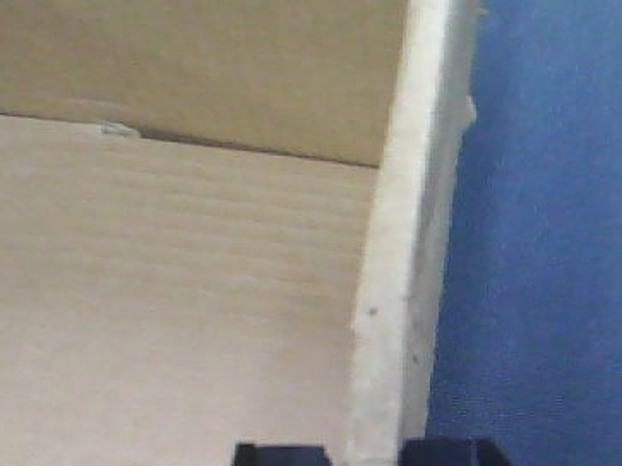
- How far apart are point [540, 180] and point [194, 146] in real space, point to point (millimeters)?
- About 189 mm.
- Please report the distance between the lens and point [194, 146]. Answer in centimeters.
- About 34.2 cm.
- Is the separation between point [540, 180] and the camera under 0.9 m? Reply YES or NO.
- YES.
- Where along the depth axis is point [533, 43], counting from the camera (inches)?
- About 18.9 in.
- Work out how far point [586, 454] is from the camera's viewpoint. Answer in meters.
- About 0.380 m.
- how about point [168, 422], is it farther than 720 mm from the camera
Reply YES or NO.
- NO.
